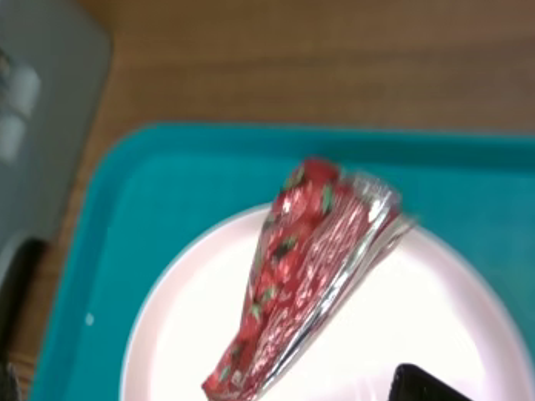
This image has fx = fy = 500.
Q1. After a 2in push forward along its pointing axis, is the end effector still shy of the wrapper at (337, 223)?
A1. yes

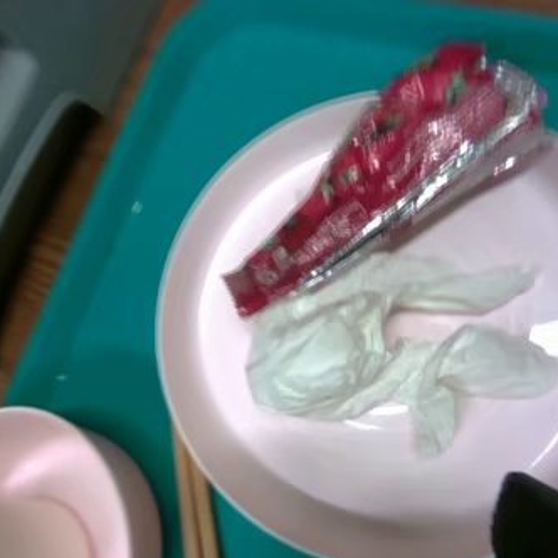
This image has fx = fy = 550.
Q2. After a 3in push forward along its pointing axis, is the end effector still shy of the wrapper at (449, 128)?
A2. yes

